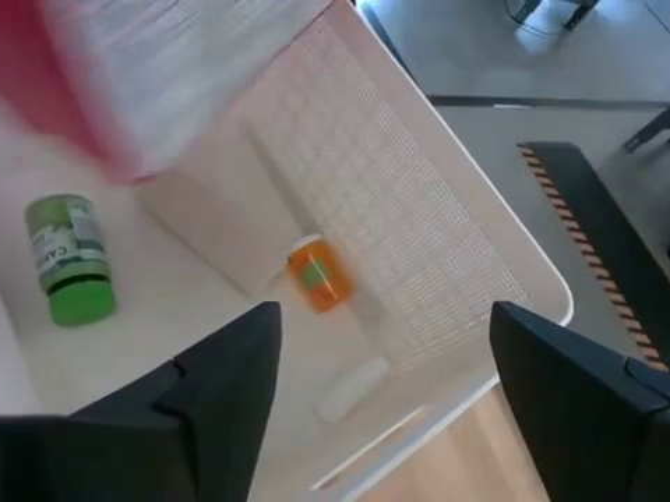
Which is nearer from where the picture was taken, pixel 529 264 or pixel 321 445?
pixel 529 264

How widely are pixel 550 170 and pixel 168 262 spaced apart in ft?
7.377

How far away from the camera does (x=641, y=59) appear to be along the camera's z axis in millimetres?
3390

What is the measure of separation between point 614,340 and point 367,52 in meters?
1.902

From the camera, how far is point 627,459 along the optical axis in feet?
0.200

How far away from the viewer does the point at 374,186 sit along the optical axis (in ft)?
1.274

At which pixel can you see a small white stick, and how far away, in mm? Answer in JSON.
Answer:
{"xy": [356, 388], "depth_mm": 412}

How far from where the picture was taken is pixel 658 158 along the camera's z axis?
271.3 cm

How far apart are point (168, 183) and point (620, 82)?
11.639 feet

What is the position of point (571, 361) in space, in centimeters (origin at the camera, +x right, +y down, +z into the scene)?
(3.9, 1.8, 7.3)

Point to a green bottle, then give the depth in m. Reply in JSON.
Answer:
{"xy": [69, 261], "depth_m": 0.345}

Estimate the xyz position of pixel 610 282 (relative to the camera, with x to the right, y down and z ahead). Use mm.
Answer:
(1236, 141, 1975)

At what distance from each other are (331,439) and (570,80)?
3.116 metres

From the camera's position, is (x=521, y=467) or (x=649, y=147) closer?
(x=521, y=467)

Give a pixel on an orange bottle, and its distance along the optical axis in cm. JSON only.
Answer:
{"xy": [317, 274], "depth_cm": 43.5}

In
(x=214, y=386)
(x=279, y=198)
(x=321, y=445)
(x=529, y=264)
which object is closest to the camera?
(x=214, y=386)

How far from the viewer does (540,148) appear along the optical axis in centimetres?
231.9

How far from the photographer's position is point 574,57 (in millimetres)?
3001

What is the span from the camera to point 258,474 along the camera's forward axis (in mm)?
353

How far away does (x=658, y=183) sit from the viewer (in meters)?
2.568
